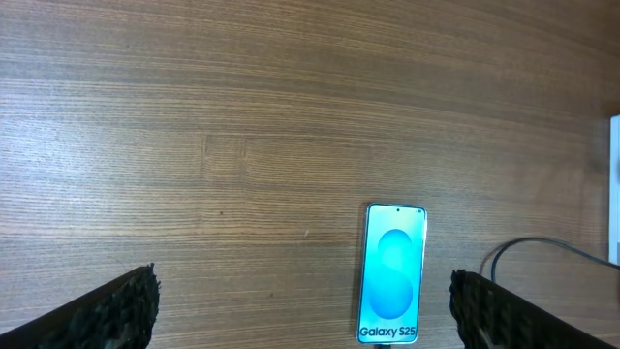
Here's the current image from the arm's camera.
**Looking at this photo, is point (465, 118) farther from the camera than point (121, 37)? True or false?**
true

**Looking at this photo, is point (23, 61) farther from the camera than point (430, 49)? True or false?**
false

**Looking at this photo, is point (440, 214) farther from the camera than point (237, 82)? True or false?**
true

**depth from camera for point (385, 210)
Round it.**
33 centimeters, roughly.

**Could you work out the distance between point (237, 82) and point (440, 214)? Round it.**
The distance is about 26 centimeters.

